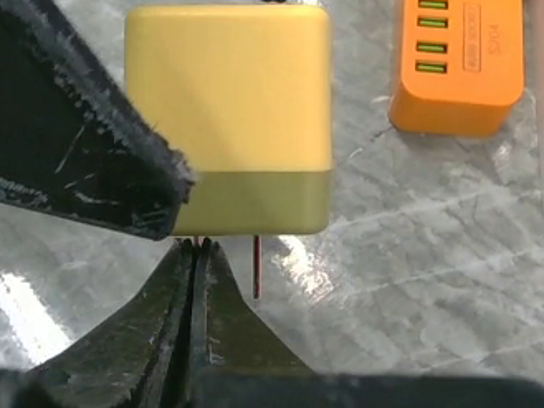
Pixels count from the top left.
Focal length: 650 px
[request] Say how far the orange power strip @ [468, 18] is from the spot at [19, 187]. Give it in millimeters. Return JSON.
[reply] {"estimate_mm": 234}
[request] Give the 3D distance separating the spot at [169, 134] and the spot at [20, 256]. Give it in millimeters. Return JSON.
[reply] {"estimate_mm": 184}
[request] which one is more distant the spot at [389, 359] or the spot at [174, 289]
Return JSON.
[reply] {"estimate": "spot at [389, 359]"}
